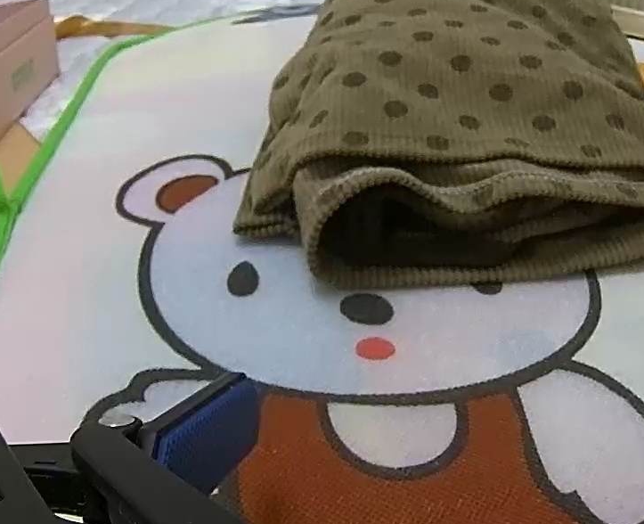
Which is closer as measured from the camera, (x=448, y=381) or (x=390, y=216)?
(x=448, y=381)

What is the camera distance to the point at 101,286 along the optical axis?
242 millimetres

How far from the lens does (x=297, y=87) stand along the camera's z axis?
0.304 meters

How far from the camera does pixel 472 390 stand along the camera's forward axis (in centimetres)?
19.1

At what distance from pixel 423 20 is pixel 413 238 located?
12.4 centimetres

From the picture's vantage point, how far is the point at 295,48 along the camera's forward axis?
468 mm

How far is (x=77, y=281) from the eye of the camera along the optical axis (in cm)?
24.5

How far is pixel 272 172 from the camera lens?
0.862 feet

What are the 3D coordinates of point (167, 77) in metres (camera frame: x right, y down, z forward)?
(-0.111, -0.124, 0.443)

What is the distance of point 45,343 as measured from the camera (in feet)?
0.703

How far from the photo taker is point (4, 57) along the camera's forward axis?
390 millimetres

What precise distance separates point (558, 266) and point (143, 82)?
12.62 inches

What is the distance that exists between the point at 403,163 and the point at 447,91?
4.8cm

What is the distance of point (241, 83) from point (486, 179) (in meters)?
0.231

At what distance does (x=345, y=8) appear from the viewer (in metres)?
0.328

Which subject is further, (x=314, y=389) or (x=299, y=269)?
(x=299, y=269)

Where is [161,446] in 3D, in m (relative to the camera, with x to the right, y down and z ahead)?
(-0.028, 0.030, 0.107)

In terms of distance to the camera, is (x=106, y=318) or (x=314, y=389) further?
(x=106, y=318)

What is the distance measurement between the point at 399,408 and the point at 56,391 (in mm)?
106

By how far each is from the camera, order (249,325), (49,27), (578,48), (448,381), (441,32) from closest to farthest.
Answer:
(448,381)
(249,325)
(441,32)
(578,48)
(49,27)

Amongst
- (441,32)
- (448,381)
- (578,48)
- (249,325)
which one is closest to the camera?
(448,381)

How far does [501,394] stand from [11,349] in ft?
0.530

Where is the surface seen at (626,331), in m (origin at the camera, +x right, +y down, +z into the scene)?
(0.101, 0.025, 0.207)
